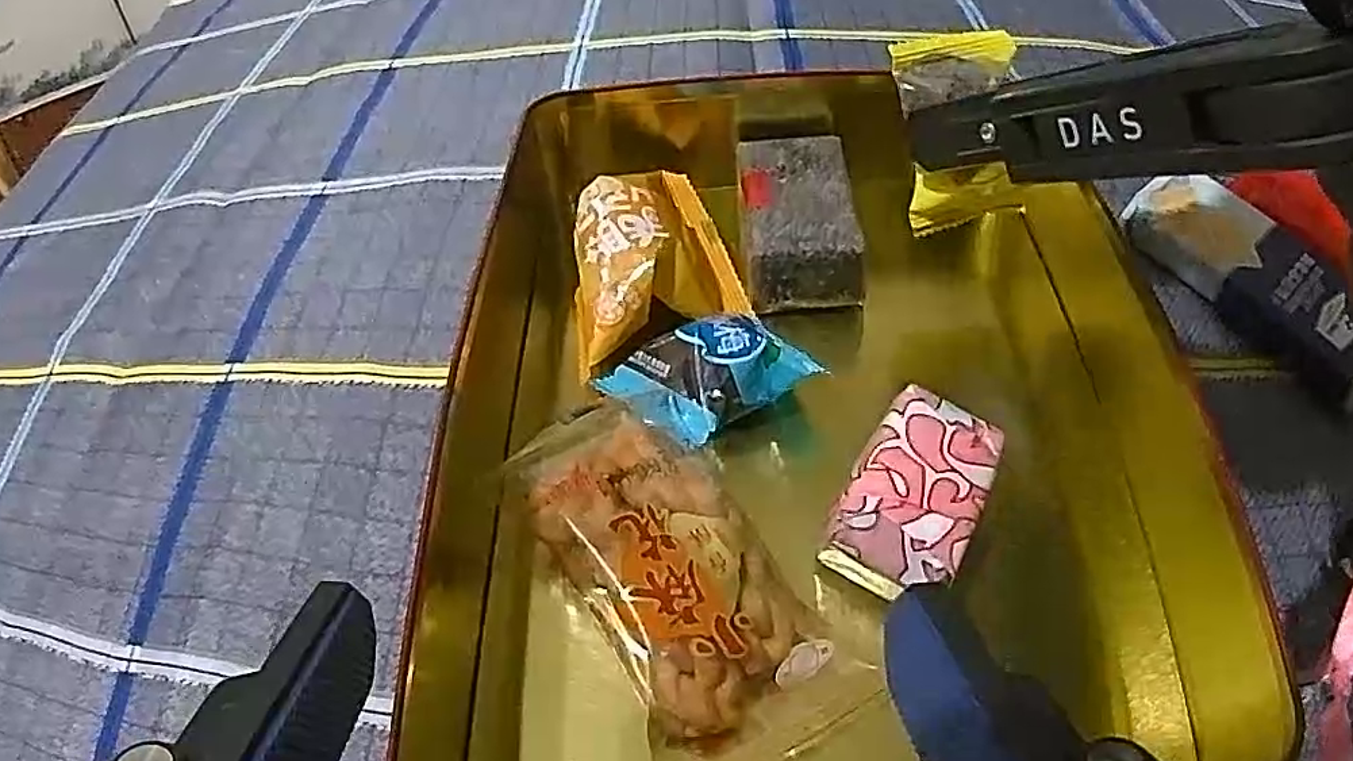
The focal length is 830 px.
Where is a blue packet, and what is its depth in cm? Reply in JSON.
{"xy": [707, 375], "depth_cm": 21.9}
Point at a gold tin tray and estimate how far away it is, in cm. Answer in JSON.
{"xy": [1113, 569], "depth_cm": 18.7}
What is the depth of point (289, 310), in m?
0.29
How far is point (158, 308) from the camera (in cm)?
30.5
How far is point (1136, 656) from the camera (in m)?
0.17
